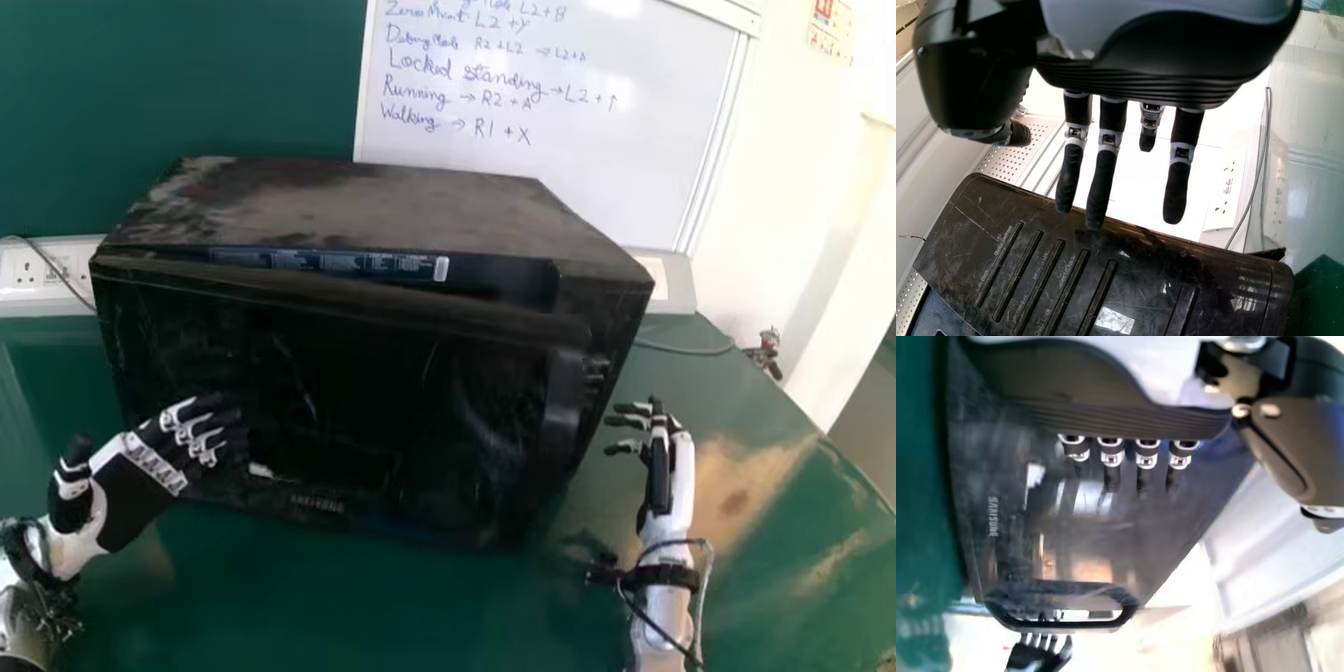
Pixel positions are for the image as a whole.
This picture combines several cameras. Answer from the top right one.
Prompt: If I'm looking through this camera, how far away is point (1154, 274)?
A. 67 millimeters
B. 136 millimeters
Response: B

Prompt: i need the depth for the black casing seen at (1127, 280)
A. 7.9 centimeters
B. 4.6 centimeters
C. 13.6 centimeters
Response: C

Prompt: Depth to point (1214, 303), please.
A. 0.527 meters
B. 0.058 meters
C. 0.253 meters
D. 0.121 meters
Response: D

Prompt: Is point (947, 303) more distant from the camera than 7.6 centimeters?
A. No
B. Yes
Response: B

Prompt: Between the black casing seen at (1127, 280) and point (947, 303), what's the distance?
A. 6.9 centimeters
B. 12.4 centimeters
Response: B

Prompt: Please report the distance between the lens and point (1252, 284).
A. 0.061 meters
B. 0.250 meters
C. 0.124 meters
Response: C

